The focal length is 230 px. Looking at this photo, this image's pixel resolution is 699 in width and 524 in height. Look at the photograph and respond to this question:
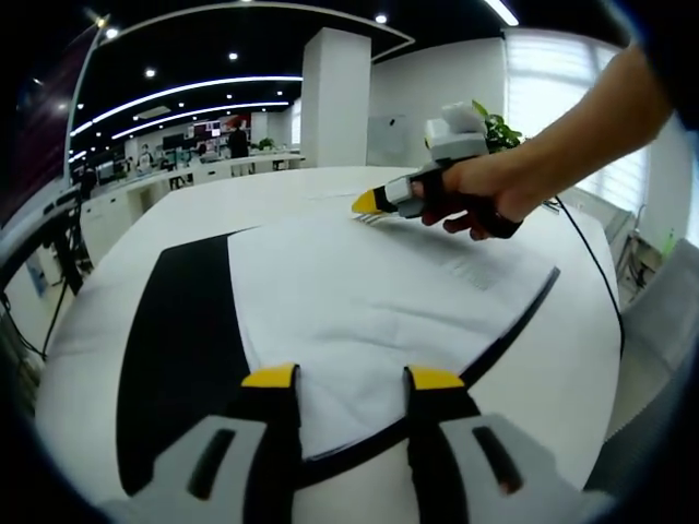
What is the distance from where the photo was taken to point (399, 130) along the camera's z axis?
9.521ft

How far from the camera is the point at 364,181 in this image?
69.2cm

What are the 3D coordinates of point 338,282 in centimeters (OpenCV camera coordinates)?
(-1.1, 1.8, 19.6)

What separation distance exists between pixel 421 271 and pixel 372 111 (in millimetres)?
4127

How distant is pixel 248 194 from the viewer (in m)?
0.53

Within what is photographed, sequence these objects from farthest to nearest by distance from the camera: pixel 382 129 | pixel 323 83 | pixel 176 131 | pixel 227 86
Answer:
pixel 176 131
pixel 227 86
pixel 382 129
pixel 323 83

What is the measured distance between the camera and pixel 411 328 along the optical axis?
14.7cm

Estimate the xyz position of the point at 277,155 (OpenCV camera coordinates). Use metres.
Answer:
(-0.866, -1.250, 2.408)

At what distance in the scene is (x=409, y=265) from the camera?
218mm

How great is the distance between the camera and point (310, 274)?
207 millimetres

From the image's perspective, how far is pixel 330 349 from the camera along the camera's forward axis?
0.13 metres

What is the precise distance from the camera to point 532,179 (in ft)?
0.46

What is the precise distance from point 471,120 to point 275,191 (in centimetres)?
48.4

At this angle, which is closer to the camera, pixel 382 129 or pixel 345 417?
pixel 345 417

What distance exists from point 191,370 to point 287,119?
7371 millimetres

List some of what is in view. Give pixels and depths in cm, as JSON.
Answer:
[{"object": "blank page", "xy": [359, 284], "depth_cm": 19.3}]

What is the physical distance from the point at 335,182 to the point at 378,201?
1.389ft

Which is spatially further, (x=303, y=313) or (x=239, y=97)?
(x=239, y=97)
